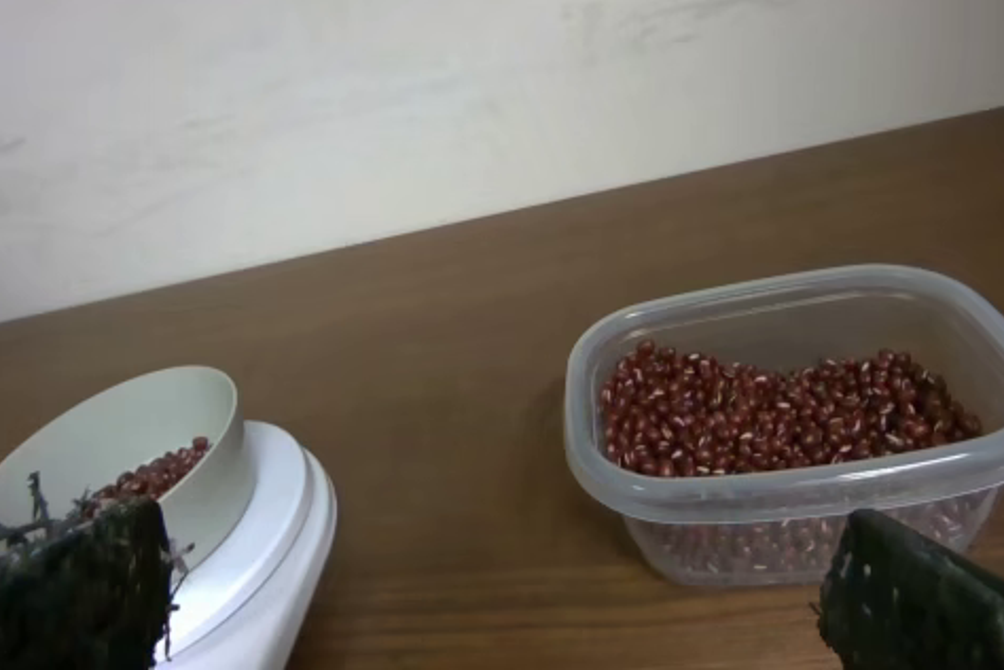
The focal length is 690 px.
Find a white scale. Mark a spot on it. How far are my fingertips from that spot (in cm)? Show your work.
Where the fingertips would meet: at (507, 540), depth ≈ 9.5 cm
White scale: at (244, 594), depth ≈ 28.2 cm
Forward = object depth - fingertip depth = 28.2 - 9.5 = 18.7 cm
Right of the fingertips ≈ -10.9 cm
Down from the fingertips ≈ 9.2 cm
Straight-line distance = sqrt(forward^2 + right^2 + down^2) = sqrt(18.7^2 + (-10.9)^2 + 9.2^2) = 23.5 cm
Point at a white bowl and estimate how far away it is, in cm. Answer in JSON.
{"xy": [172, 406], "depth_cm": 35.4}
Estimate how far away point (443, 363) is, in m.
0.452
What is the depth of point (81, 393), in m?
0.547
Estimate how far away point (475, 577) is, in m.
0.300
